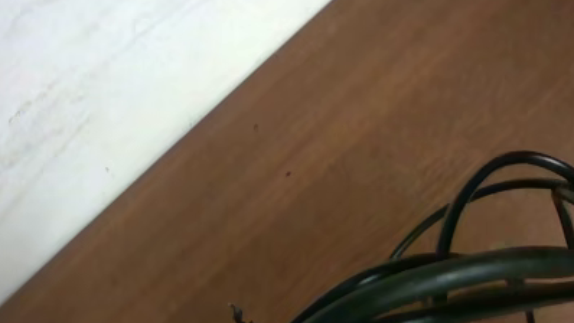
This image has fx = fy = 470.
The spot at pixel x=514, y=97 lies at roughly 15.8 in from the camera.
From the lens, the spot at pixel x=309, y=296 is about 15.0 in away.
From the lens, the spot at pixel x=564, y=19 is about 16.5 in away.
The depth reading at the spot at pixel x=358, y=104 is 17.7 in.
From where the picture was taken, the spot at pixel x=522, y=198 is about 14.3 in away.
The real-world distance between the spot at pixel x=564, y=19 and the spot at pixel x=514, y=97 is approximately 3.5 in.
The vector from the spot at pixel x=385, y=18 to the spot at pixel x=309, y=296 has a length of 11.3 in.
